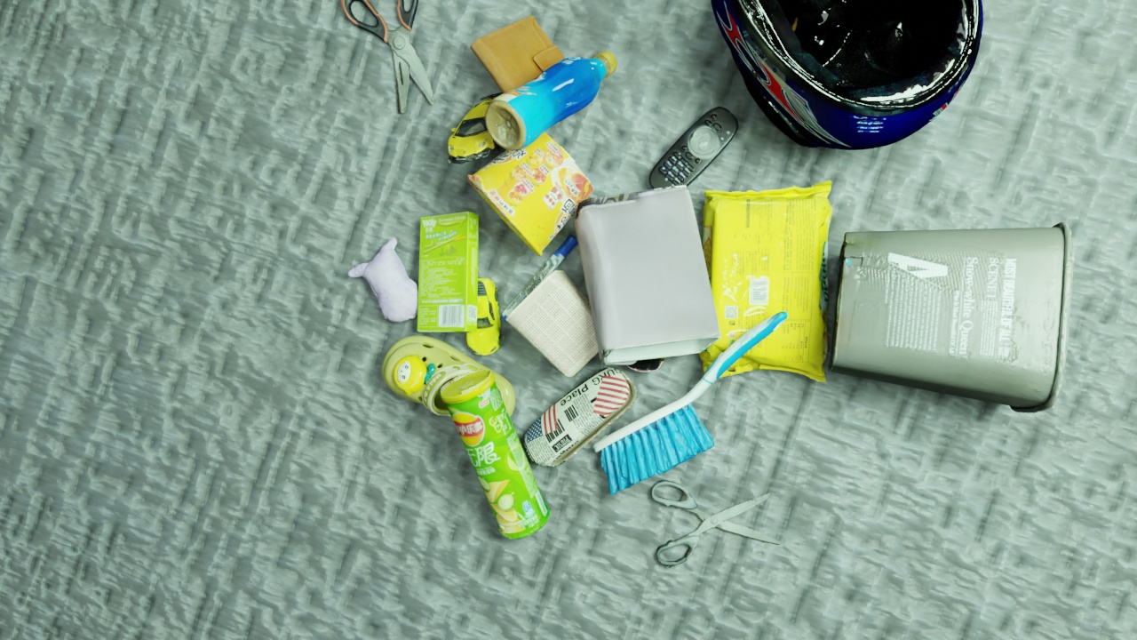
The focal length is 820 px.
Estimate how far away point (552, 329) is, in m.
0.999
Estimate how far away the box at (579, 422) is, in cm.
104.7
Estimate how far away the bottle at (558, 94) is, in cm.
99.4
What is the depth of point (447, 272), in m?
1.067
